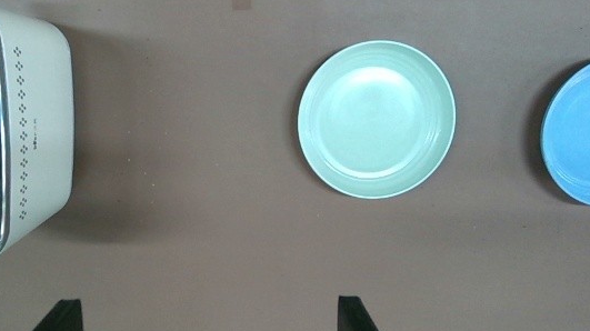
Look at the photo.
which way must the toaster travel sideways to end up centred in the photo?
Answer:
right
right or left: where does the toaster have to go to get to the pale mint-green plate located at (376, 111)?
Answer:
right
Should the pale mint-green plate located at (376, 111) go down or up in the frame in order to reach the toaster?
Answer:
up
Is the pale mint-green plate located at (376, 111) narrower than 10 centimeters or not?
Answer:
no
